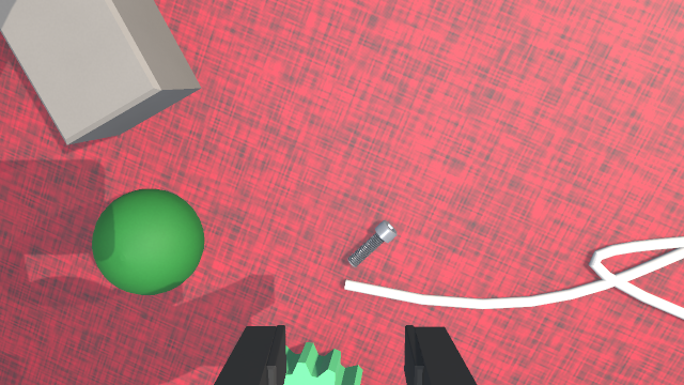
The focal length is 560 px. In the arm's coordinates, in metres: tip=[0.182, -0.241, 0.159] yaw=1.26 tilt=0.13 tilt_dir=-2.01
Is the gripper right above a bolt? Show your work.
Bolt: pixel (373, 243)
Spot straight below the gripper: (375, 231)
Offset right in the picture ~ 0.000 m
Offset up in the picture ~ -0.003 m
Picture right, in the arm's axes = (cos(yaw), sin(yaw)) = (cos(1.26), sin(1.26)) = (0.306, 0.952)
Picture up, in the arm's axes = (-sin(yaw), cos(yaw)) = (-0.952, 0.306)
Move = offset right * picture right + offset up * picture up = 0.000 * (0.306, 0.952) + (-0.003) * (-0.952, 0.306) = (0.003, -0.001) m
Goal = tip + move = (0.182, -0.241) + (0.003, -0.001) = (0.185, -0.242) m
Length of the move = sqrt(0.003**2 + (-0.001)**2) = 0.003 m
Lined up (within 0.02 m)? 0.003 < 0.02, so yes
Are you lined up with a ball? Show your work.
Ball: pixel (148, 242)
Spot straight below the gripper: (375, 231)
Offset right in the picture ~ -0.075 m
Offset up in the picture ~ 0.004 m
Picture right, in the arm's axes = (cos(yaw), sin(yaw)) = (cos(1.26), sin(1.26)) = (0.306, 0.952)
Picture up, in the arm's axes = (-sin(yaw), cos(yaw)) = (-0.952, 0.306)
Move = offset right * picture right + offset up * picture up = -0.075 * (0.306, 0.952) + 0.004 * (-0.952, 0.306) = (-0.027, -0.070) m
Goal = tip + move = (0.182, -0.241) + (-0.027, -0.070) = (0.155, -0.311) m
Length of the move = sqrt((-0.027)**2 + (-0.070)**2) = 0.075 m
Lined up (within 0.02 m)? 0.075 >= 0.02, so no
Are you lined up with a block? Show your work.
Block: pixel (97, 62)
Spot straight below the gripper: (375, 231)
Offset right in the picture ~ -0.088 m
Offset up in the picture ~ 0.064 m
Picture right, in the arm's axes = (cos(yaw), sin(yaw)) = (cos(1.26), sin(1.26)) = (0.306, 0.952)
Picture up, in the arm's axes = (-sin(yaw), cos(yaw)) = (-0.952, 0.306)
Move = offset right * picture right + offset up * picture up = -0.088 * (0.306, 0.952) + 0.064 * (-0.952, 0.306) = (-0.088, -0.064) m
Goal = tip + move = (0.182, -0.241) + (-0.088, -0.064) = (0.094, -0.305) m
Length of the move = sqrt((-0.088)**2 + (-0.064)**2) = 0.109 m
Lined up (within 0.02 m)? 0.109 >= 0.02, so no
